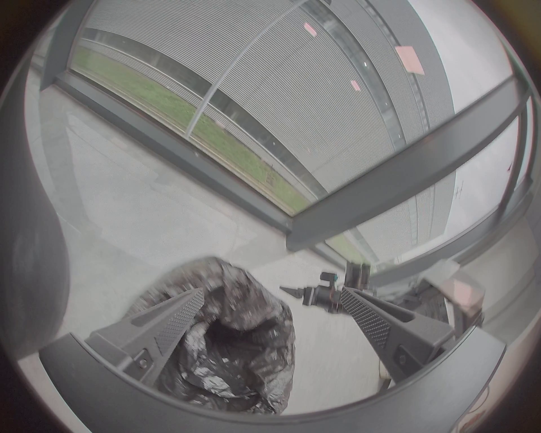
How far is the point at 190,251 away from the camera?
36.6 cm

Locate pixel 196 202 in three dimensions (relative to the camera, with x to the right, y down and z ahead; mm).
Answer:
(-241, -49, 446)

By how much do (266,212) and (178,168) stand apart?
1.249ft

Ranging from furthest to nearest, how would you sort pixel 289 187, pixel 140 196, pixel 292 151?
pixel 289 187 → pixel 292 151 → pixel 140 196

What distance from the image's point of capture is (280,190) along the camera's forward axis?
2.037ft

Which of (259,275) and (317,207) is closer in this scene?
(259,275)

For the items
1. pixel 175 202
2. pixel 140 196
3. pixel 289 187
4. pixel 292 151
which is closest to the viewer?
pixel 140 196

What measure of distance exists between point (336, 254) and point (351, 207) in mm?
599

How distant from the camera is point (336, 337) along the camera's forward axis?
2.084 ft

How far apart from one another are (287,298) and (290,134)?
611 mm

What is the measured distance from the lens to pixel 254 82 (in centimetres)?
32.1

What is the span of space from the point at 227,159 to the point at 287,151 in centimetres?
22.2

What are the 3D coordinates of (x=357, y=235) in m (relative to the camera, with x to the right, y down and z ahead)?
(0.570, 0.117, 0.866)

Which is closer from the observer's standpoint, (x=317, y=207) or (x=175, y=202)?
(x=175, y=202)

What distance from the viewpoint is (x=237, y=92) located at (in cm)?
34.3

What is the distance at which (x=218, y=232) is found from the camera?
46.1 centimetres

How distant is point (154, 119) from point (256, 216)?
55.2 centimetres

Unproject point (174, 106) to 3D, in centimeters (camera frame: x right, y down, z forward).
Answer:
(-31.3, -36.4, 35.3)

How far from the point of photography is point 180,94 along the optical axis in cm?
32.6

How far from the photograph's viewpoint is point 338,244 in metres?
0.92

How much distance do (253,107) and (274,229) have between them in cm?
49.6

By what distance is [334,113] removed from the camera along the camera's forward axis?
0.37 meters

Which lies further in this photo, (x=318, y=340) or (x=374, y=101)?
(x=318, y=340)
